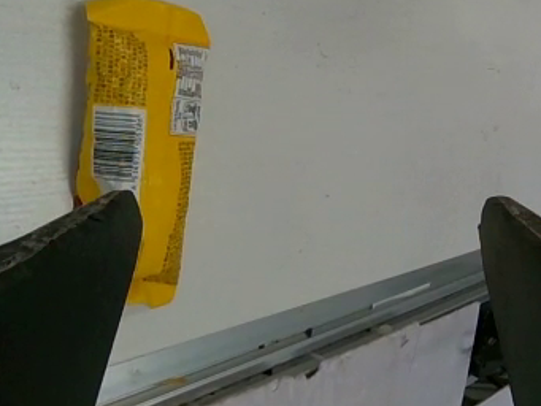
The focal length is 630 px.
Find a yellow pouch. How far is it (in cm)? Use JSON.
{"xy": [148, 43], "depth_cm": 26.3}
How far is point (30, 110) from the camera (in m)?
0.25
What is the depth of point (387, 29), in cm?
40.4
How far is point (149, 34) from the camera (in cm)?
26.5
